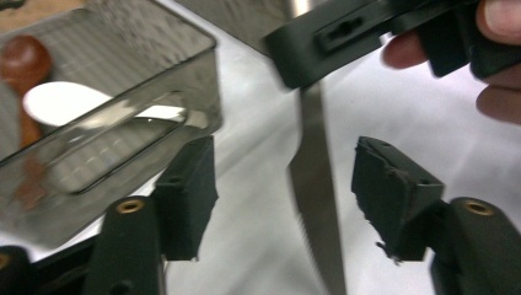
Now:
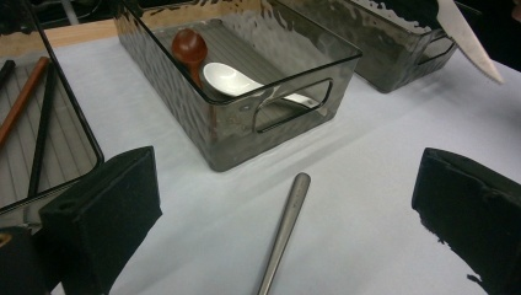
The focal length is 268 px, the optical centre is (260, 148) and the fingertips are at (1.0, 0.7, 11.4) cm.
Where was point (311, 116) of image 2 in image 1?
[183, 132]
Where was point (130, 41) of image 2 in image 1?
out of view
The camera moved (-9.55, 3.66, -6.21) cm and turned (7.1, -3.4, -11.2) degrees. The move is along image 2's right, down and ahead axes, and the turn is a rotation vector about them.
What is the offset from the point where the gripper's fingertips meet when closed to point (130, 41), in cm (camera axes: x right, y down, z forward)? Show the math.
Match in image 1: out of view, so can't triangulate
Depth ≈ 28.9 cm
Right of the camera ≈ -14.1 cm
Down from the camera ≈ -11.7 cm
Offset = (right, down, depth) − fingertips = (-14.1, -11.7, 28.9) − (1.0, 0.7, 11.4) = (-15.1, -12.4, 17.5) cm
Between the fingers? no
